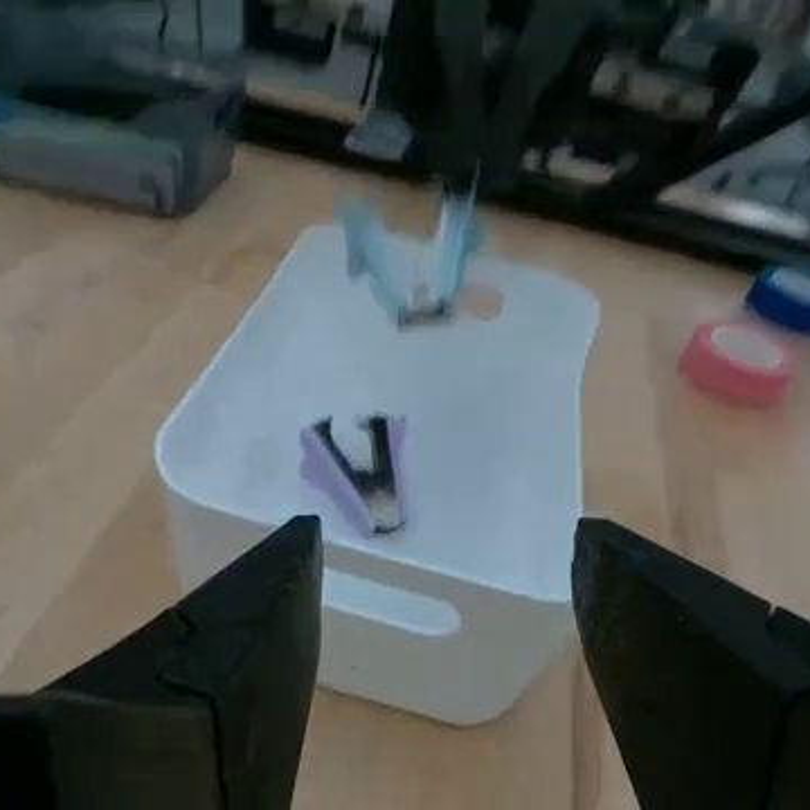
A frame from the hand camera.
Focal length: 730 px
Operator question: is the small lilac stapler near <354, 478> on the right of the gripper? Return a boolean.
False

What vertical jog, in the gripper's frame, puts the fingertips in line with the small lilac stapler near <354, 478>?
Down by 3.0in

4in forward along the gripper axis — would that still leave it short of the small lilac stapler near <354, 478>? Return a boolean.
True

